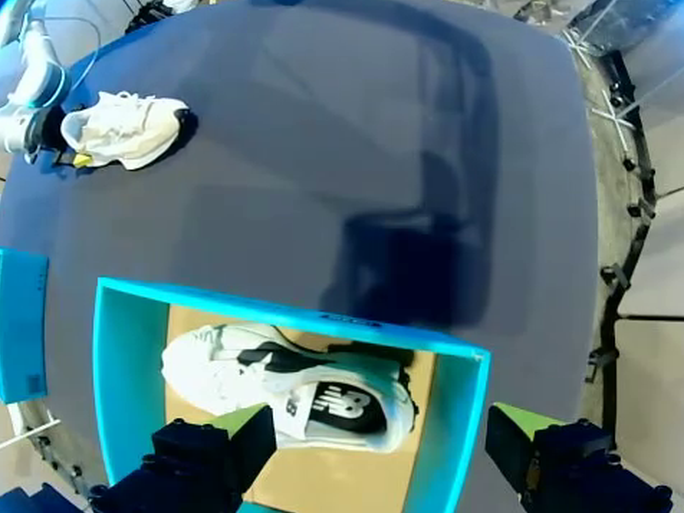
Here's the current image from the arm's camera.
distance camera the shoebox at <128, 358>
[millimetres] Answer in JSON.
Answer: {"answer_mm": 281}
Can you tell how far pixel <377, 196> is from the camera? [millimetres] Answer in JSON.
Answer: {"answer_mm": 371}
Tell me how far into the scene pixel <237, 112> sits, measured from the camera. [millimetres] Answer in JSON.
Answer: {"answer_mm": 414}
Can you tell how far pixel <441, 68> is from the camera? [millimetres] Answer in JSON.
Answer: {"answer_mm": 400}
